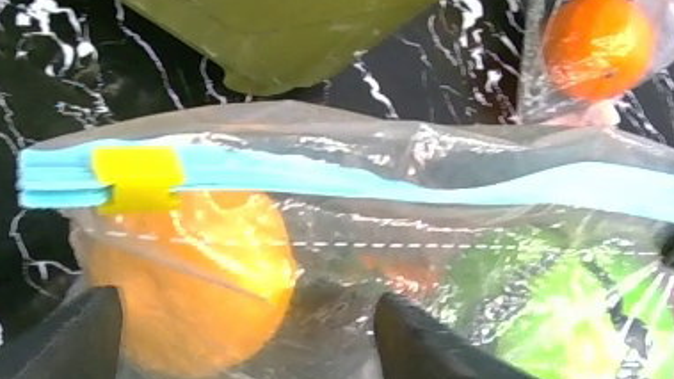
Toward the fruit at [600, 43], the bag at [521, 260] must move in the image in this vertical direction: up.
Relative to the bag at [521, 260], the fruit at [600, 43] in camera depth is farther.
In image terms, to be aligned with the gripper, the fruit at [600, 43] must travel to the left.
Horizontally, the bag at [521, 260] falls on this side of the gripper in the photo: right
